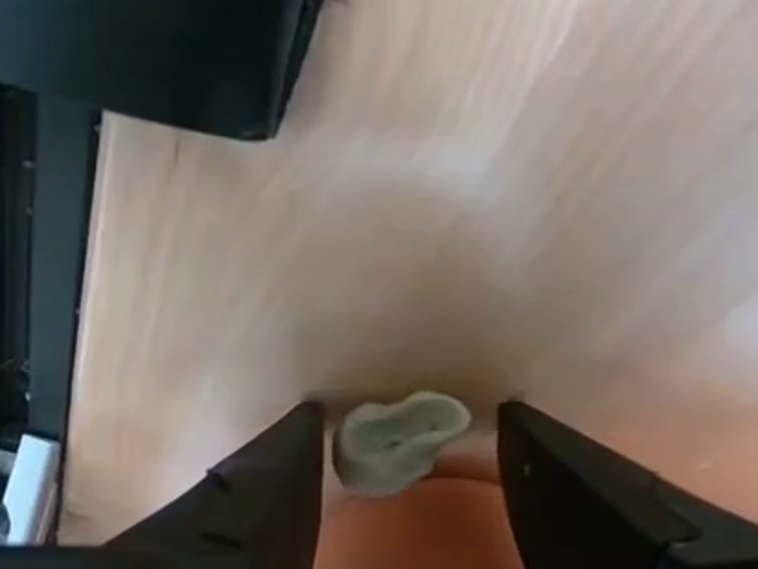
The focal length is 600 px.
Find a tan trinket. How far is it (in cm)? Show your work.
Location: (400, 441)
Edges: (334, 458), (467, 429)
Apparent size = √((467 − 334)² + (458 − 429)²) = 136 px
Actual size ≈ 2.4 cm
Distance = focal length × actual size ÷ apparent size = 600 × 2.4 ÷ 136 = 10.6 cm
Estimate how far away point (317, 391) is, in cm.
10.3
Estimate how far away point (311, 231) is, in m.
0.079
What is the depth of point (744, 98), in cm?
6.6
